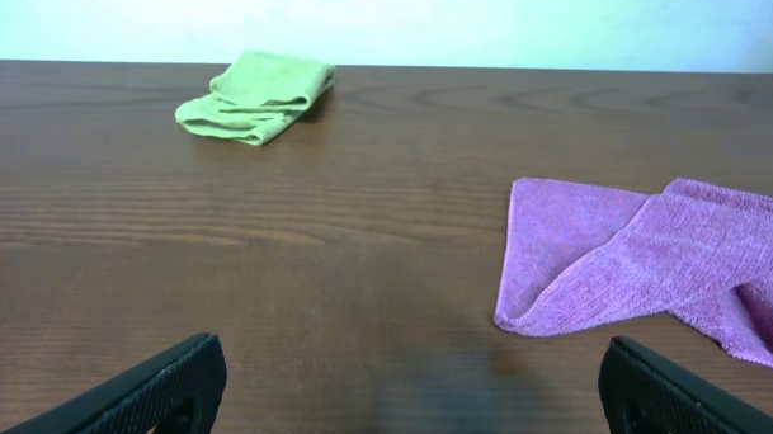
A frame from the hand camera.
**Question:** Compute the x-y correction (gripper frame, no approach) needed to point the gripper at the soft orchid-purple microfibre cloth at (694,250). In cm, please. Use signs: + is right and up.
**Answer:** 24, -11

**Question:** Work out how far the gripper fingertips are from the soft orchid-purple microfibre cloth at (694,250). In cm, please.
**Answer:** 34

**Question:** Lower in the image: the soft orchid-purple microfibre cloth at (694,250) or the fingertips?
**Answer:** the fingertips

